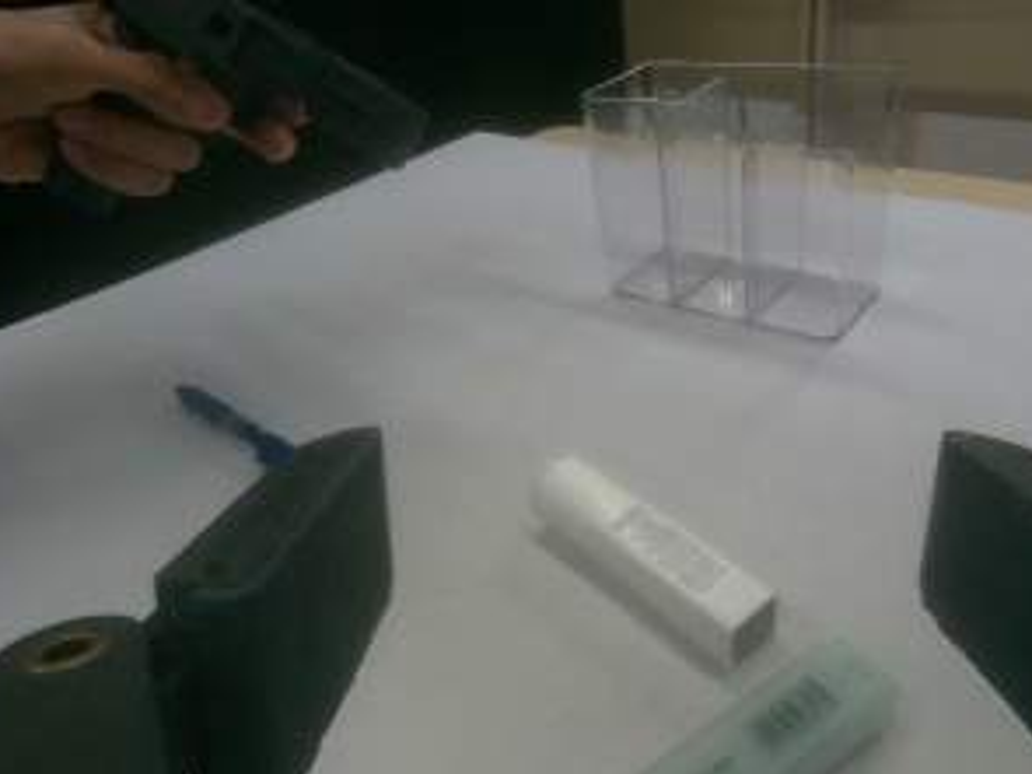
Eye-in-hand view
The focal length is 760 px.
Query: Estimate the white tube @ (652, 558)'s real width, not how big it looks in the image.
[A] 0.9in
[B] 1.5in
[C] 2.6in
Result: [A] 0.9in
